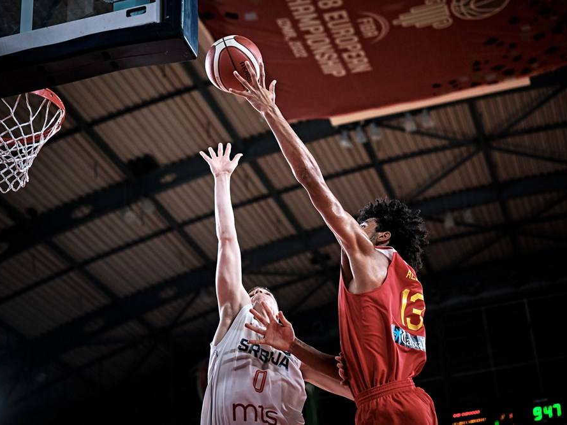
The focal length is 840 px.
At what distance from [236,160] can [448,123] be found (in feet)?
27.1

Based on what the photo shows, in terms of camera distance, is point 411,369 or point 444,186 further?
point 444,186

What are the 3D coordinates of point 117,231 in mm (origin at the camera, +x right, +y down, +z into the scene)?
(-3002, 346, 15170)

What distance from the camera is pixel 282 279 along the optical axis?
57.8 feet

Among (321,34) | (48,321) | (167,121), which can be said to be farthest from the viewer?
(48,321)

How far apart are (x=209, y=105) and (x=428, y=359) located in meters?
8.62

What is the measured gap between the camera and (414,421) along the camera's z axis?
4104mm

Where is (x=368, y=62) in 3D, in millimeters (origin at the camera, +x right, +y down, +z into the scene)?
(885, -1551, 8683)

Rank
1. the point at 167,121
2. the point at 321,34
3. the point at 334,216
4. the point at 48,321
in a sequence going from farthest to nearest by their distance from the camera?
the point at 48,321, the point at 167,121, the point at 321,34, the point at 334,216

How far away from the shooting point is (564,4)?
8.09 m

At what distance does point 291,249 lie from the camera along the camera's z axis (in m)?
16.1

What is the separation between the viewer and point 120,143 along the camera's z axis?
43.8ft

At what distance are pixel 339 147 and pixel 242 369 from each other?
29.8ft

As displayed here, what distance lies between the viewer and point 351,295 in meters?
4.31

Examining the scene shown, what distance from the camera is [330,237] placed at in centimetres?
1591

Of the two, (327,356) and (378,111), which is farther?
(378,111)

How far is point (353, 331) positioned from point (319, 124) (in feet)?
30.3

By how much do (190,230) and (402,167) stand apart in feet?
13.3

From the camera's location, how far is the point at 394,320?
433cm

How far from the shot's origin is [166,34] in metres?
4.86

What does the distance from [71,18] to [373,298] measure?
102 inches

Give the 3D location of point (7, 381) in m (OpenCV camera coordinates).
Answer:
(-6.13, 3.78, 18.65)

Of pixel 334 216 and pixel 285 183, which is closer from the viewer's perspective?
pixel 334 216
